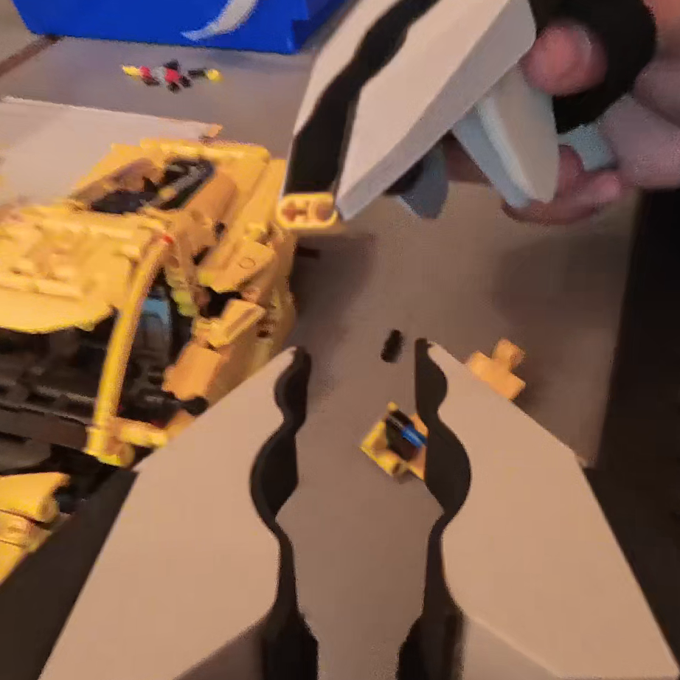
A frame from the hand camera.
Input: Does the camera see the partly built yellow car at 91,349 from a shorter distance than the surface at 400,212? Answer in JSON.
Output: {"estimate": true}
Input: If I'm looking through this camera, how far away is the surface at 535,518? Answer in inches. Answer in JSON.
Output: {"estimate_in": 3.2}
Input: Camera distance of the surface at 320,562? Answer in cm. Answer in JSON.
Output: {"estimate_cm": 19.6}
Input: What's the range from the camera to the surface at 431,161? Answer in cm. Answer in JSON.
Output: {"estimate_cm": 20.1}
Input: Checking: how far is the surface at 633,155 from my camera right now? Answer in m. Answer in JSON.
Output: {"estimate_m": 0.228}
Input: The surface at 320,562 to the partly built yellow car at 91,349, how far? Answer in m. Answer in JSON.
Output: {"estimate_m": 0.113}
